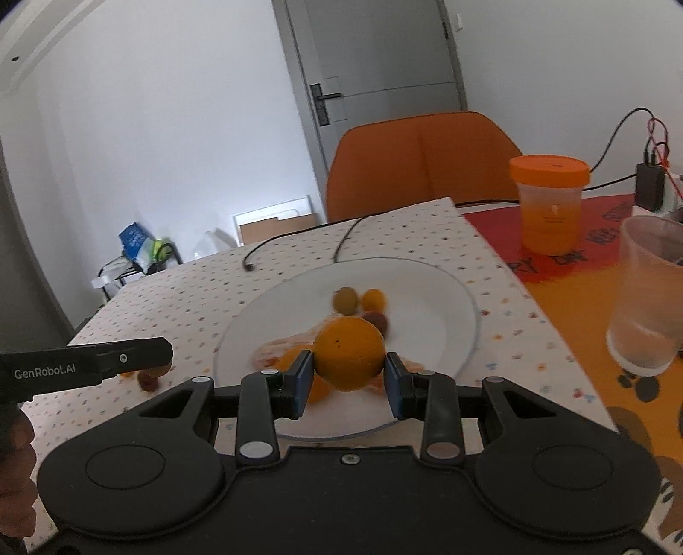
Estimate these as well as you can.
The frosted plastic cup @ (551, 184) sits 11.0 in from the camera.
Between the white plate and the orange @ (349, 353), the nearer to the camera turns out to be the orange.
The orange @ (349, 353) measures 1.2 in across.
